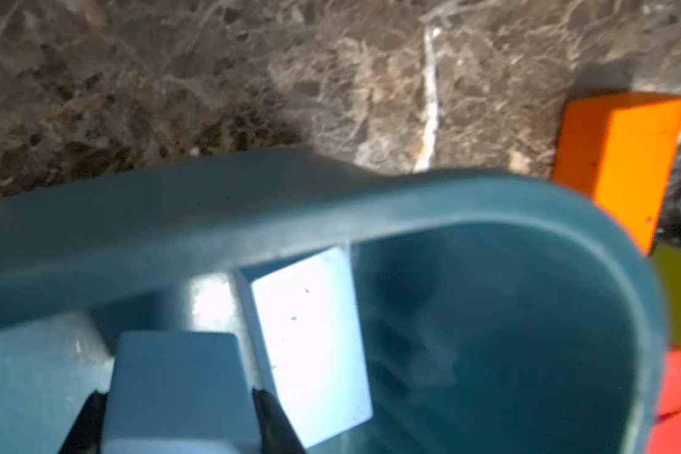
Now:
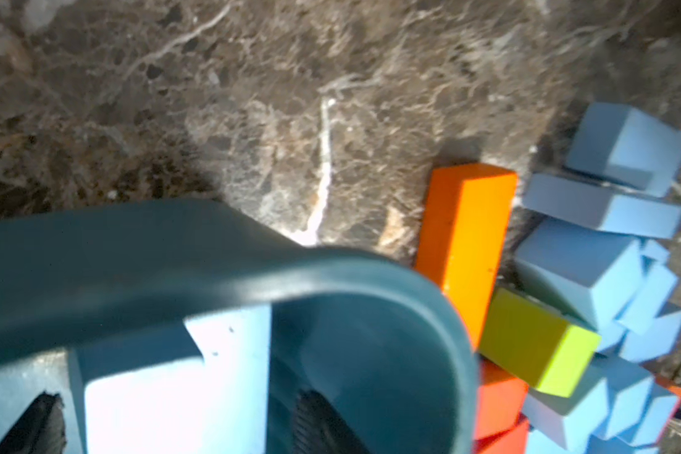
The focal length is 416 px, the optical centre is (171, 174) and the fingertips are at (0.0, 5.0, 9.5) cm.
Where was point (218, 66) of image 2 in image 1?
[302, 2]
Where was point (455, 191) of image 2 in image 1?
[601, 125]
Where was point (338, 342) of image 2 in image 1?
[462, 298]
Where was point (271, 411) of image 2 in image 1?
[376, 377]
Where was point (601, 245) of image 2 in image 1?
out of view
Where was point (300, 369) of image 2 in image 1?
[415, 334]
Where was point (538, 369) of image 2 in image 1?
out of view
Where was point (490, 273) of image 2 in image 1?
[649, 224]
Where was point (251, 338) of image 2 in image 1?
[335, 297]
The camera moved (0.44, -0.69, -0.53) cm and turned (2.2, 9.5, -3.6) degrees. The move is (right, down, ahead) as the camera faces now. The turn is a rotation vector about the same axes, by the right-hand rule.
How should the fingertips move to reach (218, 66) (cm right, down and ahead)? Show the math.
Match in image 1: (302, 2)
Lens distortion: small
Without the rotation = (302, 2) rotated by (-2.2, -9.5, 3.6) degrees = (237, 33)
Parallax in y = 33 − 66 = -33 px
Pixels from centre = 33 − 174 = -141 px
Depth = (focal length × move down − pixels from centre × move ahead) ÷ parallax = (416 × (-0.69) − (-141) × (-0.53)) ÷ (-33) = (-287.04 − 74.73) ÷ (-33) = -361.77 ÷ (-33) = 11.0 cm
Right of the camera ≈ 1.2 cm
Down from the camera ≈ -2.7 cm
From the fingertips = (right, down, depth) − fingertips = (1.2, -2.7, 11.0) − (0.0, 5.0, 9.5) = (1.2, -7.7, 1.5) cm
Between the fingers? no
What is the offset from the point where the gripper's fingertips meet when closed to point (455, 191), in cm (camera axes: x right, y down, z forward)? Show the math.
Match in image 1: (601, 125)
Lens distortion: small
Without the rotation = (601, 125) rotated by (-2.2, -9.5, 3.6) degrees = (479, 168)
Parallax in x = 479 − 455 = 24 px
Pixels from centre = 479 − 171 = 308 px
Depth = (focal length × move right − pixels from centre × move ahead) ÷ parallax = (416 × 0.44 − 308 × (-0.53)) ÷ 24 = (183.04 − (-163.24)) ÷ 24 = 346.28 ÷ 24 = 14.4 cm
Right of the camera = (x − centre x) × depth ÷ focal length = (455 − 171) × 14.4 ÷ 416 = 9.8 cm
Down from the camera = (y − centre y) × depth ÷ focal length = (191 − 174) × 14.4 ÷ 416 = 0.6 cm
From the fingertips = (right, down, depth) − fingertips = (9.8, 0.6, 14.4) − (0.0, 5.0, 9.5) = (9.8, -4.4, 4.9) cm
Between the fingers? no
